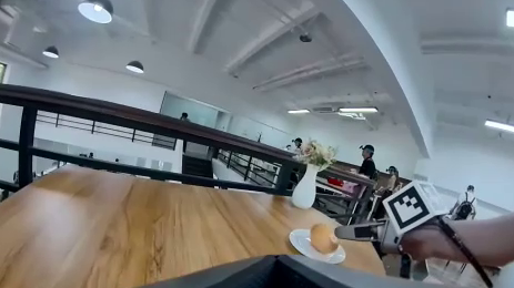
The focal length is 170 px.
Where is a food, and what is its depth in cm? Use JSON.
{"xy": [324, 242], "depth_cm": 36.6}
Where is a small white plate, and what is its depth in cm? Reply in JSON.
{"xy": [300, 237], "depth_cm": 42.7}
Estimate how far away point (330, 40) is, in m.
2.612
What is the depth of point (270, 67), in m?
4.395
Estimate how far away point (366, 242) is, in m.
0.524
